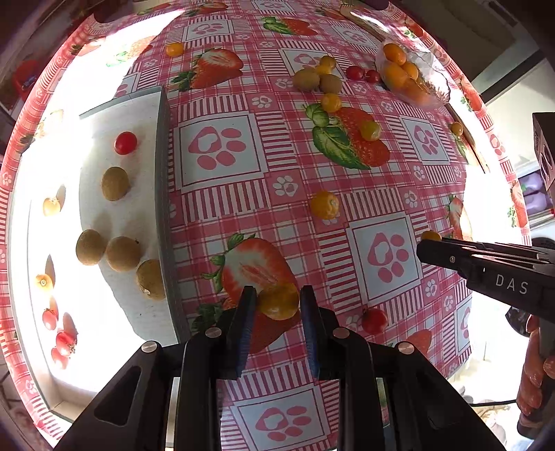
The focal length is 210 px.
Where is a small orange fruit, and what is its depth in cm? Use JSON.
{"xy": [279, 301], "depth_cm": 11.3}
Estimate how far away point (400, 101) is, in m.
0.218
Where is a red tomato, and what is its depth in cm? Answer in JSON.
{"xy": [374, 320], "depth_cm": 14.5}
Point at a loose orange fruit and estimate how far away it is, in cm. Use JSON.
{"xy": [324, 204], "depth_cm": 15.9}
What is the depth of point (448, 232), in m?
0.192
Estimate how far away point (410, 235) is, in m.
0.180
